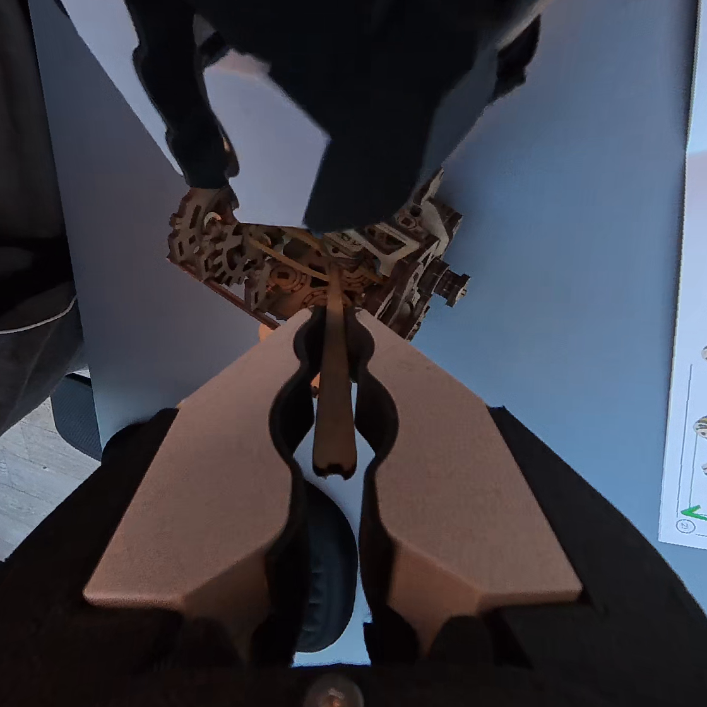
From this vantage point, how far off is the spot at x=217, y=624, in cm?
6.0 cm

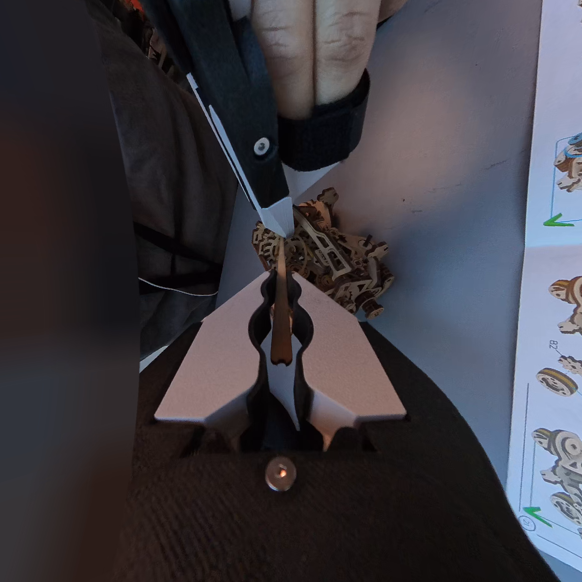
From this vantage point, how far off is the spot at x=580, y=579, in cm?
12.0 cm

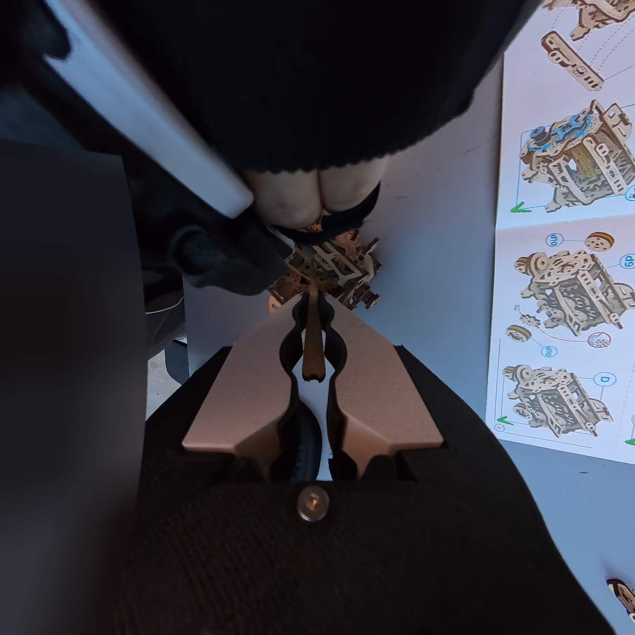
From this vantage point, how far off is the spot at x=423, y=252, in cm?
19.3 cm

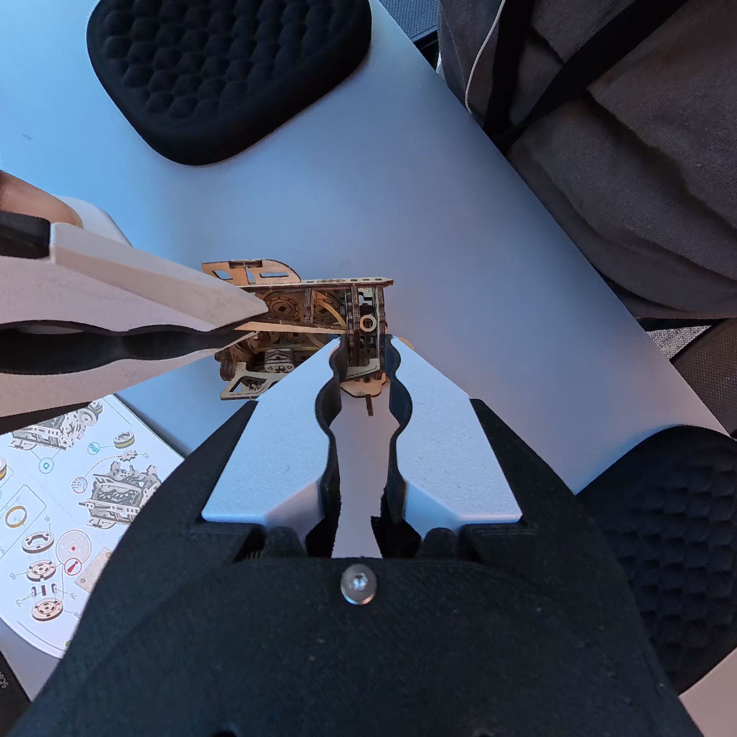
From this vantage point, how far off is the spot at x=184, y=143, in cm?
20.3 cm

